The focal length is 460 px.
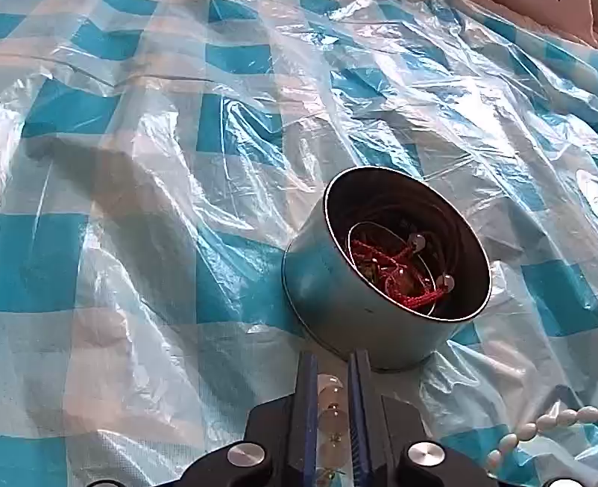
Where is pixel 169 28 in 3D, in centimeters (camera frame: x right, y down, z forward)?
(-11.6, -18.8, 36.2)

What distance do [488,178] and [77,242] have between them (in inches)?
11.07

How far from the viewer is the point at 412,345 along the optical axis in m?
0.203

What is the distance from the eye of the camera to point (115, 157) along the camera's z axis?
0.226 metres

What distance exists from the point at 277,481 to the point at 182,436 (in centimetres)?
9.3

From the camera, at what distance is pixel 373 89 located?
1.244 ft

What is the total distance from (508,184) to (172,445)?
306 mm

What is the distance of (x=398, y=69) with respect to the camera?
45.1 centimetres

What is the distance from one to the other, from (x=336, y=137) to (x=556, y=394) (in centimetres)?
22.2

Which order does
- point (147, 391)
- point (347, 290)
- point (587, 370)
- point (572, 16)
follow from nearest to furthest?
point (147, 391) → point (347, 290) → point (587, 370) → point (572, 16)

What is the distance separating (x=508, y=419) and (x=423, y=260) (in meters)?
0.101

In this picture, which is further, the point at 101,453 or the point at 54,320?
the point at 54,320

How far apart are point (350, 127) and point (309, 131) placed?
0.047 m

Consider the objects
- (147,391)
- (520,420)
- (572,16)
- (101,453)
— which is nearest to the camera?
(101,453)

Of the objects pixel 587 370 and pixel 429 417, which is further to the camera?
pixel 587 370

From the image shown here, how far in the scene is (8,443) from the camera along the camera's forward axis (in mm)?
131

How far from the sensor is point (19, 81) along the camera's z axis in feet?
0.793

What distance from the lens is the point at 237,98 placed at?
0.979 feet

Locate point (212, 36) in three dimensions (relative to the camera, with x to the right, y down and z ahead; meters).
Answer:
(-0.080, -0.187, 0.383)

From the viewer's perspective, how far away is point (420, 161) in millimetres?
335

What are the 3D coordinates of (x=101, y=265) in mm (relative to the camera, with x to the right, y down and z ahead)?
(-89, 10, 194)

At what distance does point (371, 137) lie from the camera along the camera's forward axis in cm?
33.4
